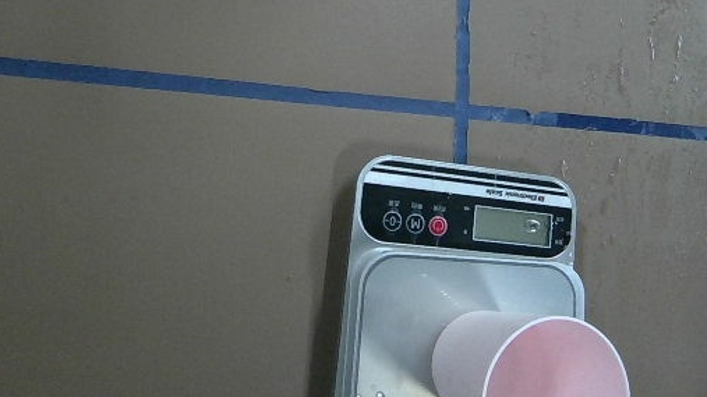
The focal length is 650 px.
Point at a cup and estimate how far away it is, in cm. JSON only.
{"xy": [523, 379], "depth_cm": 35.5}
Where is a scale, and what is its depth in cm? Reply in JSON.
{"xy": [452, 240], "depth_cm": 39.5}
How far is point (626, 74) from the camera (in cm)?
46.7
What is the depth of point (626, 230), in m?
0.452
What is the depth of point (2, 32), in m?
0.354
